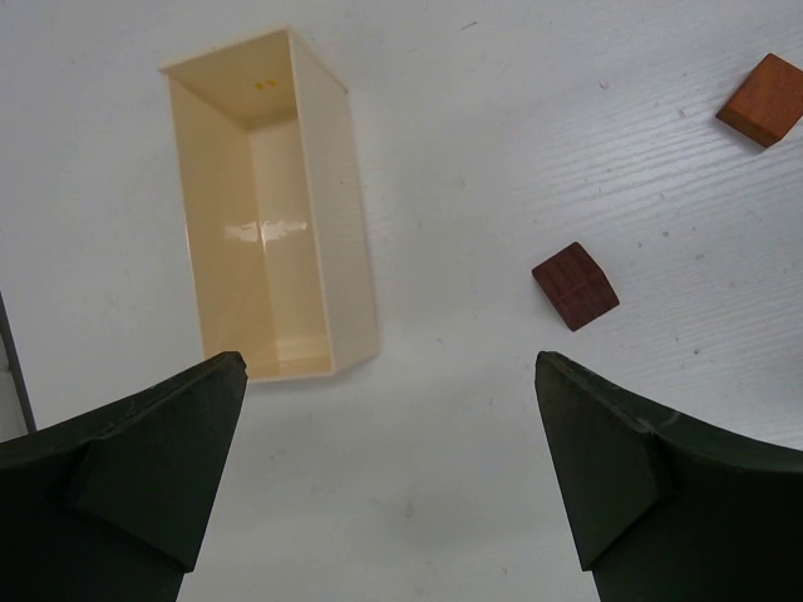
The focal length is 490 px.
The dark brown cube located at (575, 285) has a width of 2.9 cm.
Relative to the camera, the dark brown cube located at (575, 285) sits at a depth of 25.1 cm.
